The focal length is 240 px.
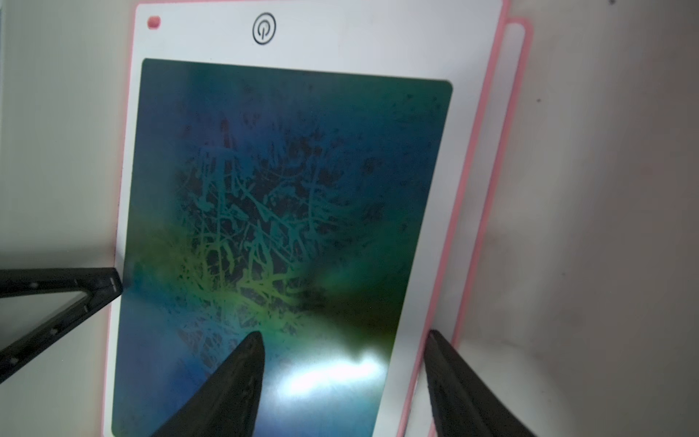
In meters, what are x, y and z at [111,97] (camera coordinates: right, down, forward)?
(-0.137, -0.062, 0.144)

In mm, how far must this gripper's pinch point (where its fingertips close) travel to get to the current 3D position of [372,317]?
16

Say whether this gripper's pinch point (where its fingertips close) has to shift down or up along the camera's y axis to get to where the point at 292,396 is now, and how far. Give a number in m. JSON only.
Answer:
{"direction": "down", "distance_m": 0.027}

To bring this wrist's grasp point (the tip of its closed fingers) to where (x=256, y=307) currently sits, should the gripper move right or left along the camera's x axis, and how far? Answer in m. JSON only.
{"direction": "left", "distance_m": 0.042}

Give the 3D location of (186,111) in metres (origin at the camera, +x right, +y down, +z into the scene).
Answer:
(-0.084, -0.050, 0.130)

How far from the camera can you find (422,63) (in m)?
0.088

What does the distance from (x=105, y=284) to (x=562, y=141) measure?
0.239m

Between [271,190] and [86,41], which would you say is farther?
[86,41]

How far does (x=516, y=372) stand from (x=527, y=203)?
0.062 m

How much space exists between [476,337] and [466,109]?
8.4cm

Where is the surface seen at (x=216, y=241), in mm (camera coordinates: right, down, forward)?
(-65, 14, 124)

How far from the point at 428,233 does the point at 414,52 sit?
2.42 inches

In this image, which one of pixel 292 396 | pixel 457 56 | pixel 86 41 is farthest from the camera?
pixel 86 41

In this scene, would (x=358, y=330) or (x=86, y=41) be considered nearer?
(x=358, y=330)

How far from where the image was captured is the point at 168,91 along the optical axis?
0.443 feet

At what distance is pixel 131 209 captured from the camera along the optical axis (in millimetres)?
150

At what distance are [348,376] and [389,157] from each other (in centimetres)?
8.5

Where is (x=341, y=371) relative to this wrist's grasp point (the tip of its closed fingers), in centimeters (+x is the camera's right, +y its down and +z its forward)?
(-0.1, 1.2, 0.8)

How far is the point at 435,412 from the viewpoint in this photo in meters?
0.085

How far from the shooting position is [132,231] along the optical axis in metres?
0.151

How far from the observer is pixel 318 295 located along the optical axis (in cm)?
10.6

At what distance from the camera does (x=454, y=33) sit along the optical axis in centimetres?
8.5

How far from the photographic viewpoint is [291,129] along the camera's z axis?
0.348 feet

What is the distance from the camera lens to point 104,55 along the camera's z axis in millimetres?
139

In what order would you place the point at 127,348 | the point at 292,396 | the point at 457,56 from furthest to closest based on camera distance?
the point at 127,348
the point at 292,396
the point at 457,56

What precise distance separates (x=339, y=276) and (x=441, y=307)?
44mm
